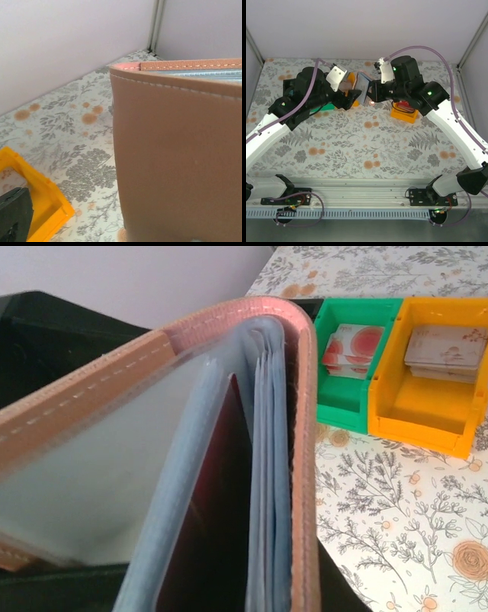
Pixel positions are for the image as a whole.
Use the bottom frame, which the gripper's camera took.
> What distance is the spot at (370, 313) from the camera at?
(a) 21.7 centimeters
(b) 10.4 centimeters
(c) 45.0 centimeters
(c)
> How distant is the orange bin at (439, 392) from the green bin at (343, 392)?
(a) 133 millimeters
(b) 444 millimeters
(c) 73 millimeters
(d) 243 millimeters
(a)
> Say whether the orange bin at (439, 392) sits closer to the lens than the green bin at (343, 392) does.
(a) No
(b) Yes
(b)
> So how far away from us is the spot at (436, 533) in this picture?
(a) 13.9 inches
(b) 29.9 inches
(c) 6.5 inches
(a)
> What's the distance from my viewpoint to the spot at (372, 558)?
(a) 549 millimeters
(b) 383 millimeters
(b)
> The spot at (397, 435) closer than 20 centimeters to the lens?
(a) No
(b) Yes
(a)
